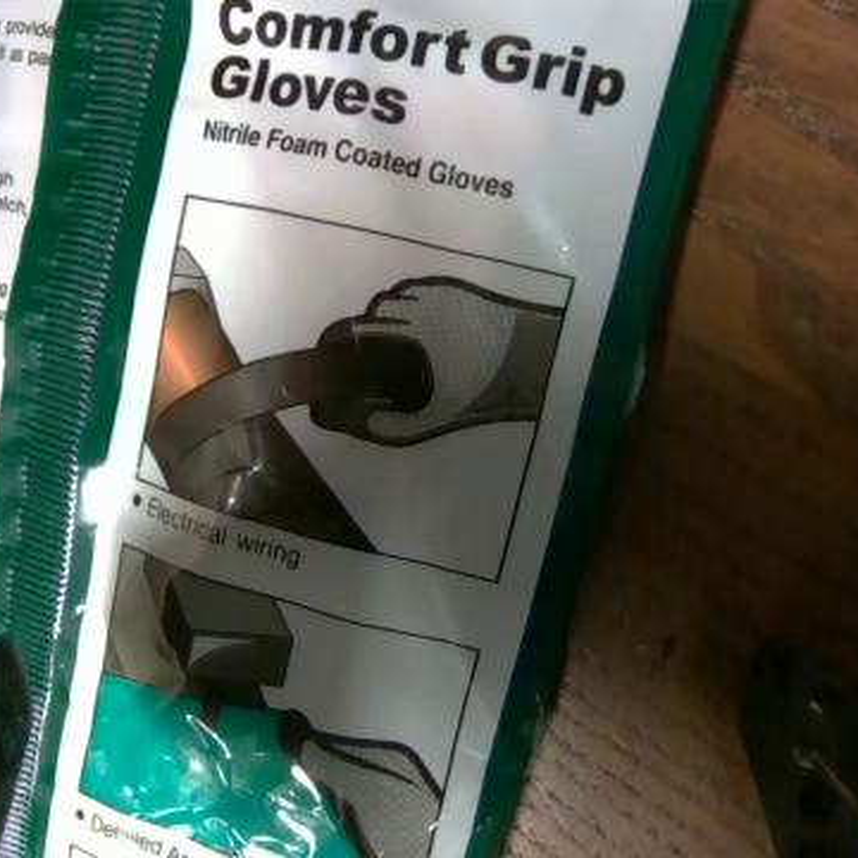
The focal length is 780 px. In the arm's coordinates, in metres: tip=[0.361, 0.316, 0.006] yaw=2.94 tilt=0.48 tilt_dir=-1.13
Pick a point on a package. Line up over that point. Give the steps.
Package: at (237, 249)
Spot straight below the gripper: (389, 691)
Gap right in the picture ≈ -0.020 m
Gap up in the picture ≈ 0.057 m
Picture right, in the arm's axes = (cos(yaw), sin(yaw)) = (cos(2.94), sin(2.94)) = (-0.980, 0.200)
Picture up, in the arm's axes = (-sin(yaw), cos(yaw)) = (-0.200, -0.980)
Move = gap right × picture right + gap up × picture up = -0.020 × (-0.980, 0.200) + 0.057 × (-0.200, -0.980) = (0.008, -0.060) m
New position = tip + move = (0.361, 0.316) + (0.008, -0.060) = (0.369, 0.256) m
Distance to move = √(0.008² + (-0.060)²) = 0.061 m
Already lined up (within 0.02 m)? 0.061 ≥ 0.02, so no
